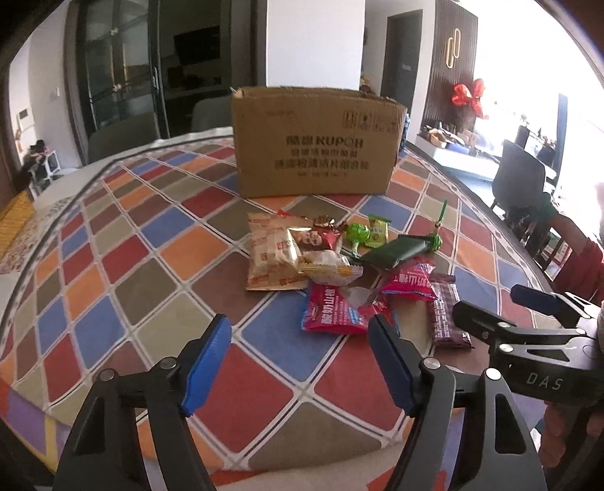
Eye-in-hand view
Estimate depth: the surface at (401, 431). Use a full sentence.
The surface at (401, 431) appears at a camera distance of 11.9 cm.
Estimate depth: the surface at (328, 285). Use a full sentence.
The surface at (328, 285) appears at a camera distance of 20.5 cm.
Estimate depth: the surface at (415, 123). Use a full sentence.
The surface at (415, 123) appears at a camera distance of 212.9 cm.
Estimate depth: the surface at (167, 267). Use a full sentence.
The surface at (167, 267) appears at a camera distance of 23.1 cm.
